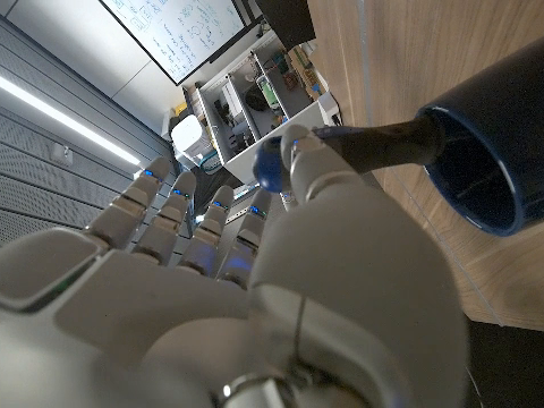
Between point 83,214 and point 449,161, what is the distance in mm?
1876

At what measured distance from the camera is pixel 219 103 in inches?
99.67

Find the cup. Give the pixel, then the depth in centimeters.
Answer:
(509, 147), 13.1 centimeters

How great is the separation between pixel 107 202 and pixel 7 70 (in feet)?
3.216

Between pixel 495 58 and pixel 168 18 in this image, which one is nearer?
pixel 495 58

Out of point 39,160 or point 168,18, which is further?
point 168,18

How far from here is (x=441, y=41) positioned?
1.008ft

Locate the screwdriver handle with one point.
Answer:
(384, 142)

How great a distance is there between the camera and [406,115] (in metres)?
0.470

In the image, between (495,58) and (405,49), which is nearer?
(495,58)

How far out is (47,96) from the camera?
1.595 m

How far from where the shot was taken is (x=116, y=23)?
1857mm

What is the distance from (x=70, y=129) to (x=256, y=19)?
1.612 m

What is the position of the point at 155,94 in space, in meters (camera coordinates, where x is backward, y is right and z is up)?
(-2.422, -1.191, 1.032)

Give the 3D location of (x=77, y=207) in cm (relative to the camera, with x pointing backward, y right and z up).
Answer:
(-146.5, -127.7, -2.3)

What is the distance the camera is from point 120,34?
1925 millimetres

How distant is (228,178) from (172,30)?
1.257 m

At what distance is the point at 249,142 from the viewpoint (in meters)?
2.242

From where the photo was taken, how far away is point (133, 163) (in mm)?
2023
